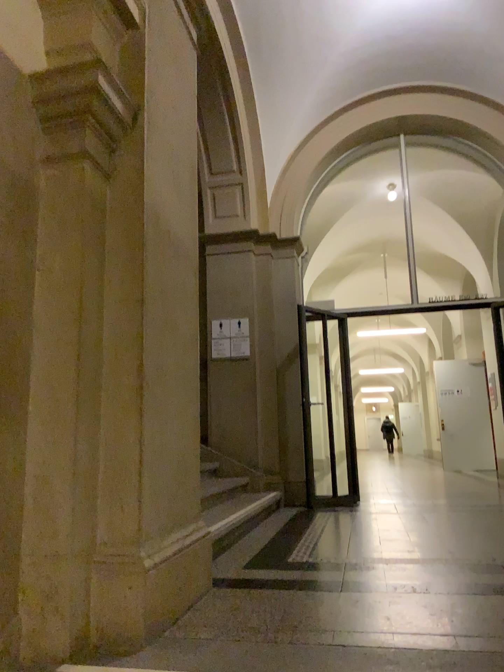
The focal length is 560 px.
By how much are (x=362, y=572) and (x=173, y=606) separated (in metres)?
1.04

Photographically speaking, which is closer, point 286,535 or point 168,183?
point 168,183

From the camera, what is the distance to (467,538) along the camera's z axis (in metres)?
3.37

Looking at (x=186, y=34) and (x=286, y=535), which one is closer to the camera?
(x=186, y=34)

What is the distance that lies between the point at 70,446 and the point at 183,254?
114 cm

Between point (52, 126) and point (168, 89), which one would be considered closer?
point (52, 126)

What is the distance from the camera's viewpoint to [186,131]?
9.21ft

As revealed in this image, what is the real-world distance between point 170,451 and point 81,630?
0.74 metres

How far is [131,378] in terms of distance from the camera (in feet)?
6.70

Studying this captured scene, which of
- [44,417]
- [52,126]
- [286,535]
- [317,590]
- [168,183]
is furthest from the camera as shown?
[286,535]

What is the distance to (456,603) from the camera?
7.21ft

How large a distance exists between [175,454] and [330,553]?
1.29 m

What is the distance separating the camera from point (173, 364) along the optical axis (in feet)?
8.03

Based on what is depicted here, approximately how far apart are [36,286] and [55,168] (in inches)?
18.3

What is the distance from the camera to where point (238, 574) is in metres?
2.73

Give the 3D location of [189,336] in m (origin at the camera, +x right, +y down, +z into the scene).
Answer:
(-0.29, 0.03, 2.64)

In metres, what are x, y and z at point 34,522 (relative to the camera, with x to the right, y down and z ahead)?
(-0.69, 0.62, 1.79)

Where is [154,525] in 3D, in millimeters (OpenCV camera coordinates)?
(-354, 723, 2059)

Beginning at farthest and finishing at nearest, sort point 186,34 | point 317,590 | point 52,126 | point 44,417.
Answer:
point 186,34, point 317,590, point 52,126, point 44,417

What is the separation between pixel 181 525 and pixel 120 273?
1.09m

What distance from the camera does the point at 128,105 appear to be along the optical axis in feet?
7.30

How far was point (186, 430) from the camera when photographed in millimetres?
2523

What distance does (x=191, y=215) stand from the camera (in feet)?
9.16
